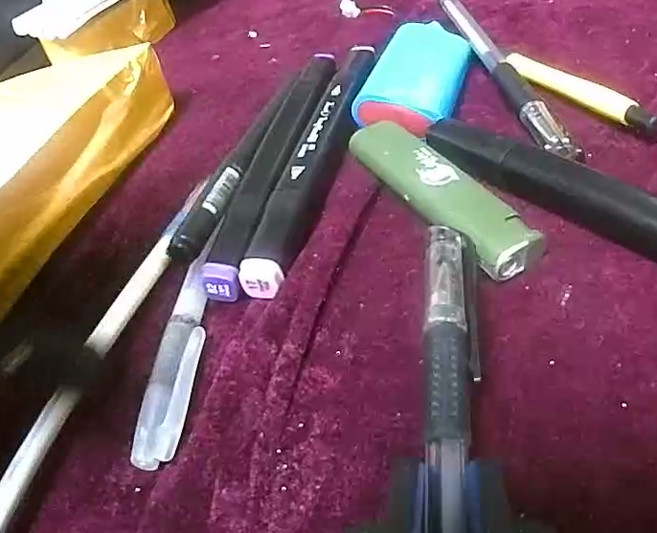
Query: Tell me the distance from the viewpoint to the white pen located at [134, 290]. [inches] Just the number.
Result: 7.7
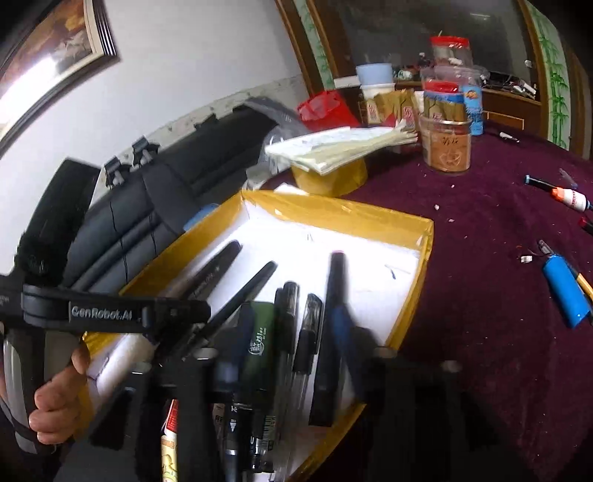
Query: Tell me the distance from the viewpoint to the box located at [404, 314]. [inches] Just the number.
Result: 4.4
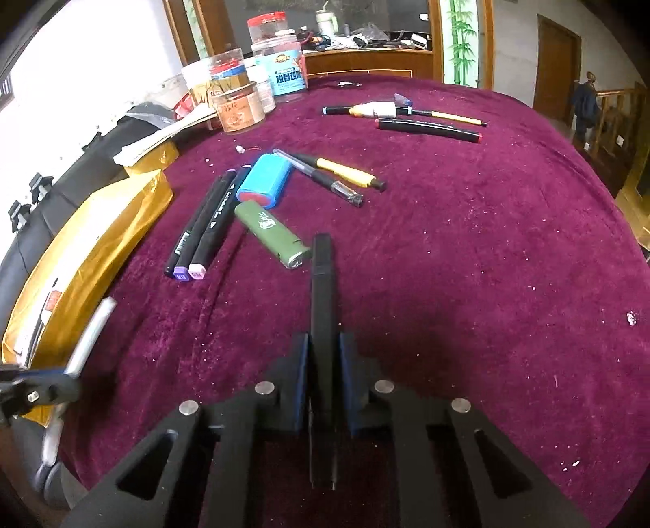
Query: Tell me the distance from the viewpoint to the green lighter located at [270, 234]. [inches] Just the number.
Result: 6.7
